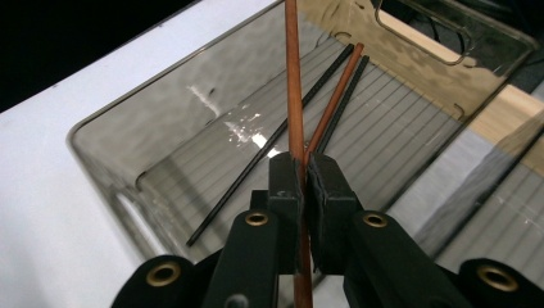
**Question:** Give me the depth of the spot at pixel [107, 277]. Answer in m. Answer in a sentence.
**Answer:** The camera sees the spot at pixel [107, 277] at a depth of 0.198 m.

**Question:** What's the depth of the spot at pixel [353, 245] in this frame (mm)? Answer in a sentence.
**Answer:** From the lens, the spot at pixel [353, 245] is about 66 mm away.

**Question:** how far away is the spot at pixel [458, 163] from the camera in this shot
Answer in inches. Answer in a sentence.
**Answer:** The estimated depth of the spot at pixel [458, 163] from the camera is 8.7 in.

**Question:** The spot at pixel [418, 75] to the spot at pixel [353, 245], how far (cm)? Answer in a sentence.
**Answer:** The real-world distance between the spot at pixel [418, 75] and the spot at pixel [353, 245] is approximately 24.2 cm.

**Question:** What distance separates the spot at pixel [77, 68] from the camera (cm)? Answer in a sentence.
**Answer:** In this image, the depth of the spot at pixel [77, 68] is roughly 31.2 cm.

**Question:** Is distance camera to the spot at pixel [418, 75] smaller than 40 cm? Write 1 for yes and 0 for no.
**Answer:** 1

